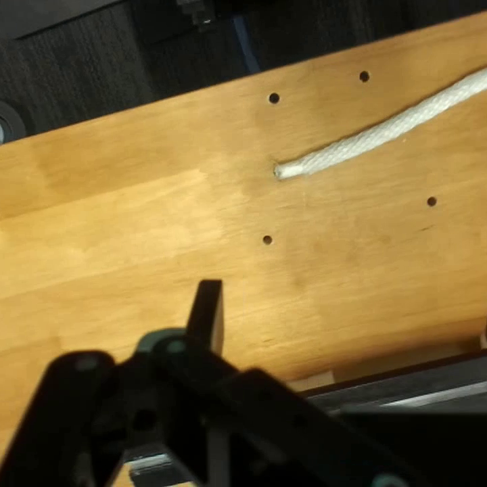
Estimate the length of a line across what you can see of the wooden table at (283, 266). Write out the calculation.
True size ≈ 30.9 cm
Opposite edges: (234, 81), (312, 374)
Apparent size = √((312 - 234)² + (374 - 81)²) = 303 px
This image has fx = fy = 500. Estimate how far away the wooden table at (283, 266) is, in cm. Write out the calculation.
Depth = focal length · true size / apparent size = 500 · 30.9 / 303 = 51.0 cm
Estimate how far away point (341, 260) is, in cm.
49.0
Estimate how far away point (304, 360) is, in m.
0.529
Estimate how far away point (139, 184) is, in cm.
47.0
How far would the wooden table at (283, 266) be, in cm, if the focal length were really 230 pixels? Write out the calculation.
Depth = focal length · true size / apparent size = 230 · 30.9 / 303 = 23.5 cm
